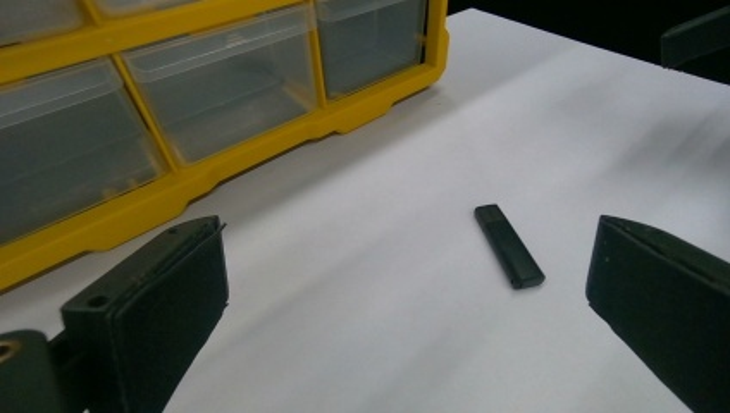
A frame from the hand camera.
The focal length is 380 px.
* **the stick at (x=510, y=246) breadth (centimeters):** 1.7
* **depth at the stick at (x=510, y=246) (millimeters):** 219
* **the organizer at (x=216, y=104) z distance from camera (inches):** 9.6
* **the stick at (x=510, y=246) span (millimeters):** 61
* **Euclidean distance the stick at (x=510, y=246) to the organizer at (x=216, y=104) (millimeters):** 206
